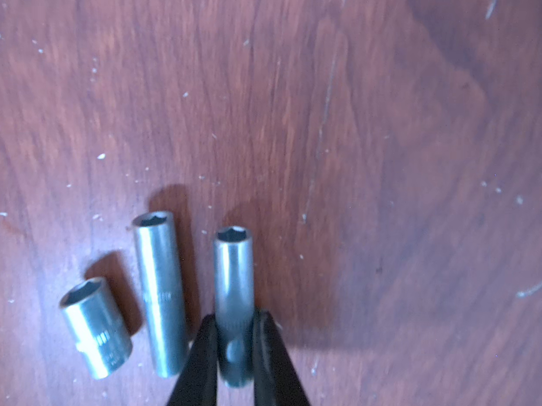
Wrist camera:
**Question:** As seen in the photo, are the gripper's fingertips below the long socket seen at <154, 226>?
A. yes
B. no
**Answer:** A. yes

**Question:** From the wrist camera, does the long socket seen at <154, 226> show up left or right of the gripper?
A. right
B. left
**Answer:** B. left

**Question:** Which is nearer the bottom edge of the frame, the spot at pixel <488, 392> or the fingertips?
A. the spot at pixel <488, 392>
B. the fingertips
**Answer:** A. the spot at pixel <488, 392>

